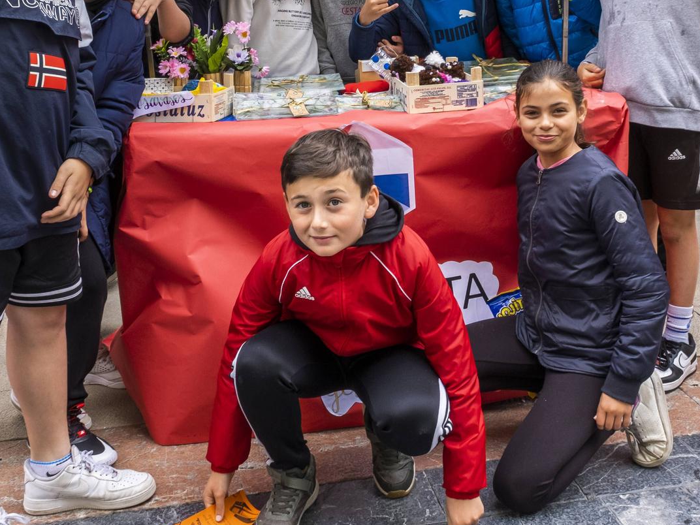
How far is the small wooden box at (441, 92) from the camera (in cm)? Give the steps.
Edge pixels: (393, 93), (483, 81)
True span ≈ 29.7 cm
Apparent span = sqrt((483 - 393)^2 + (93 - 81)^2) = 91 px
Focal length ≈ 810 px
Distance from the camera = focal length * true span / apparent span = 810 * 29.7 / 91 = 264.4 cm
